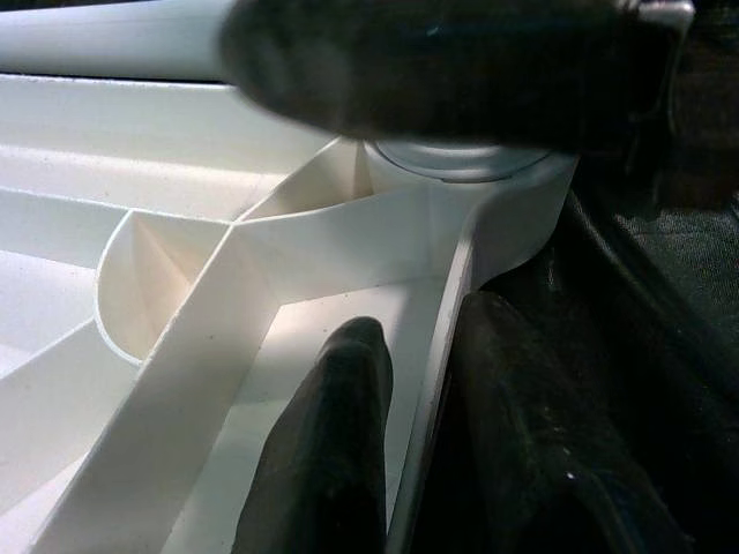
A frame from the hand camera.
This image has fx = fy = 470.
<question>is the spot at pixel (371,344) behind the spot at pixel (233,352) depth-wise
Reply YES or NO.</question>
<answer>NO</answer>
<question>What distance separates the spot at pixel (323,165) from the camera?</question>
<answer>roughly 5.6 in</answer>
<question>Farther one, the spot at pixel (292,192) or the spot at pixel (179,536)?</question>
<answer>the spot at pixel (292,192)</answer>
